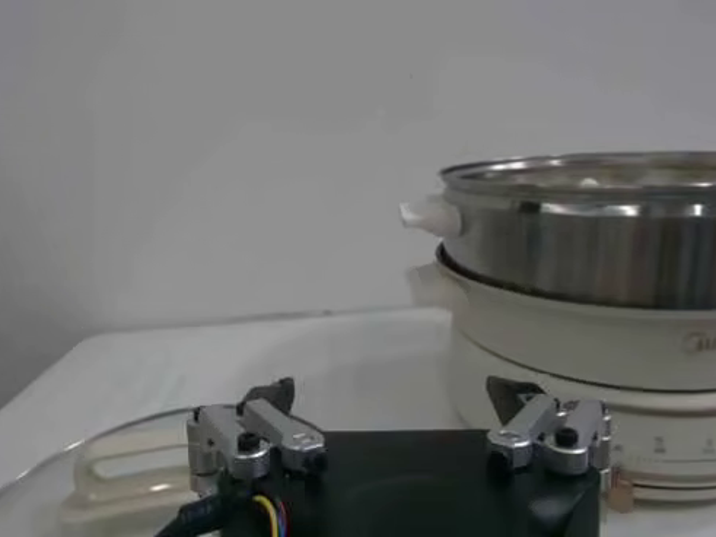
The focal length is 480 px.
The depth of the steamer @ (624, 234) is 10.6 inches.
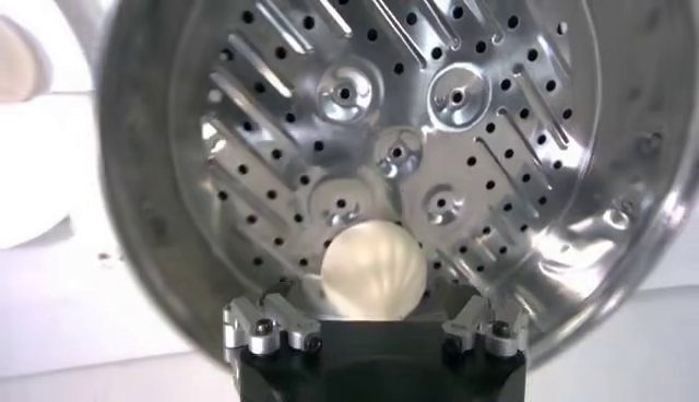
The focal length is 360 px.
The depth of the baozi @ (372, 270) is 9.4 inches.
